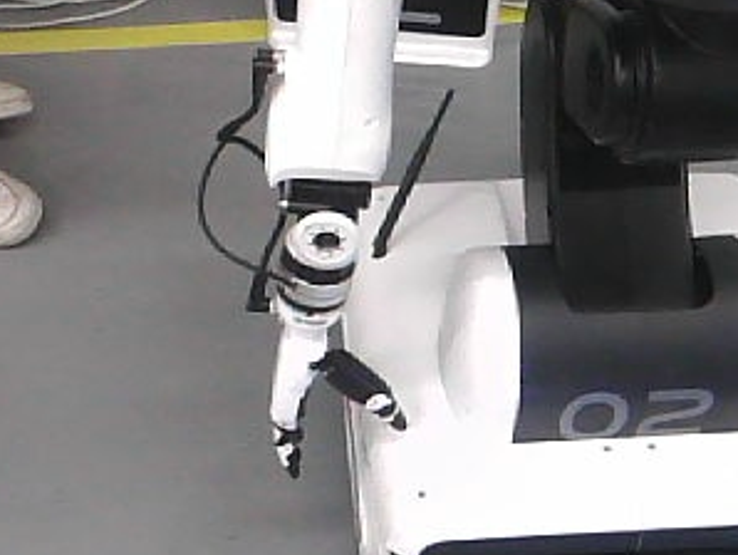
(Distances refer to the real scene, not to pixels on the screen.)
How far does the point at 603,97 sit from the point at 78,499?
0.827 m

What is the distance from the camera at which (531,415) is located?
104.5cm

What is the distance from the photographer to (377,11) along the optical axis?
798 mm

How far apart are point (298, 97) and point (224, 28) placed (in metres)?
1.240

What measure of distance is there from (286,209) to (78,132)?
3.360 feet

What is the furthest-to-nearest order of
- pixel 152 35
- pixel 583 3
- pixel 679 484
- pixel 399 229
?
pixel 152 35, pixel 399 229, pixel 679 484, pixel 583 3

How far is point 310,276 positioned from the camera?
36.73 inches

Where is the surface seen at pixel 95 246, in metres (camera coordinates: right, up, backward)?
(-0.378, 0.042, -1.676)

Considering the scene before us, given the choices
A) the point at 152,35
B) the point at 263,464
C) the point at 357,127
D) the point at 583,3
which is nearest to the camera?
the point at 357,127

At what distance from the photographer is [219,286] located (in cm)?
162.5

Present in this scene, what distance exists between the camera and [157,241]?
168.2cm

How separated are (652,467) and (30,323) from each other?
869 millimetres

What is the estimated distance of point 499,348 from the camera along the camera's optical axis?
1.022 metres

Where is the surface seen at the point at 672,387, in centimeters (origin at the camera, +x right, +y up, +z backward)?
(25.8, -9.5, -104.1)

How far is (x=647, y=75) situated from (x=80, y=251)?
103.3cm

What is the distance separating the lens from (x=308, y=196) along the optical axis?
885 millimetres

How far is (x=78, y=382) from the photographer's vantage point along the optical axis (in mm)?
1513

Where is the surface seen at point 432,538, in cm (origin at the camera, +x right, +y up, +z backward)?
(5.4, -22.6, -103.8)

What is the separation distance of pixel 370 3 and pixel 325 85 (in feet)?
0.216

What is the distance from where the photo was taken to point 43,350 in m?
1.550

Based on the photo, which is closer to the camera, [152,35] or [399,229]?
[399,229]

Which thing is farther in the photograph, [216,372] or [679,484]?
[216,372]

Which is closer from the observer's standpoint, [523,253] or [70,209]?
[523,253]
